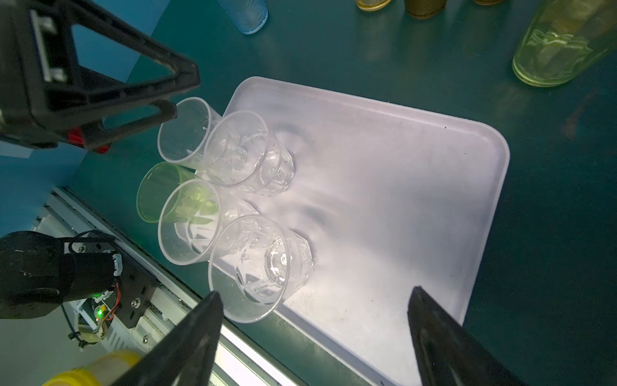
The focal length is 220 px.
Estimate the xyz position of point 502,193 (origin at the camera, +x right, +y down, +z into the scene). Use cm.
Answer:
(19.5, 1.6, 22.1)

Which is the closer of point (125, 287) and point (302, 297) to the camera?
point (302, 297)

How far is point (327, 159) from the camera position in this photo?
0.290 m

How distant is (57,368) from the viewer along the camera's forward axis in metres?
0.358

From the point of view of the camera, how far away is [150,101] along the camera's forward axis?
0.432ft

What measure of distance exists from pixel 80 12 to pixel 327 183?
23.7 centimetres

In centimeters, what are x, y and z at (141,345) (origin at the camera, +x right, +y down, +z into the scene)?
(-24.3, 22.7, 31.3)

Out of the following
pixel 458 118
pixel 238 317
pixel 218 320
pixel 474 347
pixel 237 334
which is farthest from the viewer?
pixel 237 334

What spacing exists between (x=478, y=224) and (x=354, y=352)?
0.578 ft

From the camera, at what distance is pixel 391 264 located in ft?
0.768

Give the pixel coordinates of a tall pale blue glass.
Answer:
[246, 14]

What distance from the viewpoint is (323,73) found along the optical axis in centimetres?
33.4

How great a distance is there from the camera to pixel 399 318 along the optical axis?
22.0cm

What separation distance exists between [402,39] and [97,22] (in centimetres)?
32.5

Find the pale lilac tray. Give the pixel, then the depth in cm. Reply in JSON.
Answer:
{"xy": [384, 183], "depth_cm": 25.9}

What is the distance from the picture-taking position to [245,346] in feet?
0.875

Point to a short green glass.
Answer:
(156,190)

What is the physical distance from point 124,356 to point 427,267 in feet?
1.368

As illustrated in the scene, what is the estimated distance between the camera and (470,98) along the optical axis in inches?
10.03

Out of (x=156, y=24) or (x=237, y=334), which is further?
(x=156, y=24)
